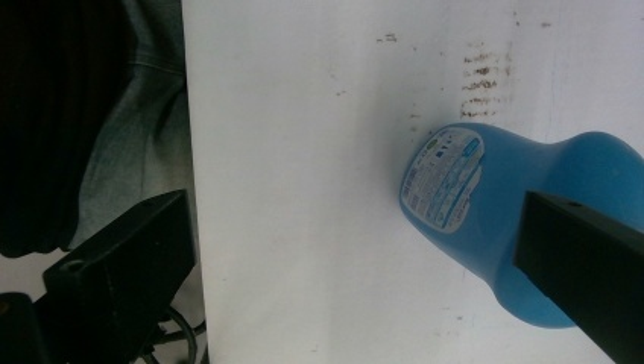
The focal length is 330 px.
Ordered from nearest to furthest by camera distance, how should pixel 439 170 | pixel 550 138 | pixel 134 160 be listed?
pixel 439 170
pixel 550 138
pixel 134 160

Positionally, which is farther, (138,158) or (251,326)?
(138,158)

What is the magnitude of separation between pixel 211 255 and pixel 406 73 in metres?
0.225

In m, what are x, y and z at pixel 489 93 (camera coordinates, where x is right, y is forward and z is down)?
(0.139, 0.272, -0.073)

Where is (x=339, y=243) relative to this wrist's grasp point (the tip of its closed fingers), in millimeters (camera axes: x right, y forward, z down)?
(7, 178, 48)

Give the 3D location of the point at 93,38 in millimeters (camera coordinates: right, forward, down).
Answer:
(-214, 308, -135)

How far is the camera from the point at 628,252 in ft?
0.211

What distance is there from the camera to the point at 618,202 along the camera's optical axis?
126mm

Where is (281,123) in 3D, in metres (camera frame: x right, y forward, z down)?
(-0.032, 0.270, -0.047)

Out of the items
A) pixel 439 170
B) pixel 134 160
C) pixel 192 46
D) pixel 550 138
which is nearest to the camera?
pixel 439 170

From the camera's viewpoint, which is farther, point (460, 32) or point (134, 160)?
point (134, 160)

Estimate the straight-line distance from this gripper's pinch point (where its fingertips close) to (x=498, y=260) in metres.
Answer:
0.073

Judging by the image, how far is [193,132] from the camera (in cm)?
27.0

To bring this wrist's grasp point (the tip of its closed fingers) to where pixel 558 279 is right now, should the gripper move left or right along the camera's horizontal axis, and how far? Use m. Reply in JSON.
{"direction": "right", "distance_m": 0.050}

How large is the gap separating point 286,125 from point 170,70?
7.40 inches

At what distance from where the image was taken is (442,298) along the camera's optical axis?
30.4 cm

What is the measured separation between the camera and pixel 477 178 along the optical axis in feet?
0.570

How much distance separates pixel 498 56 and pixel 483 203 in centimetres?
16.9

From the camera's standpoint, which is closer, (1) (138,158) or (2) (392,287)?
(2) (392,287)

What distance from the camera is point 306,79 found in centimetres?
26.5

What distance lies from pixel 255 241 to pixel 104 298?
228mm

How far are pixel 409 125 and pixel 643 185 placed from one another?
0.533ft

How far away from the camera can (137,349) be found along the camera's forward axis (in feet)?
0.231

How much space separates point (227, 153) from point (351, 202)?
11.2cm

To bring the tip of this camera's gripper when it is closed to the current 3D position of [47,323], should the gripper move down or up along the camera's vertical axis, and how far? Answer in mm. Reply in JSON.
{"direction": "down", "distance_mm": 19}

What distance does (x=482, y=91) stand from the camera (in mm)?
271

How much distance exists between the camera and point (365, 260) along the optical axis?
29.5cm
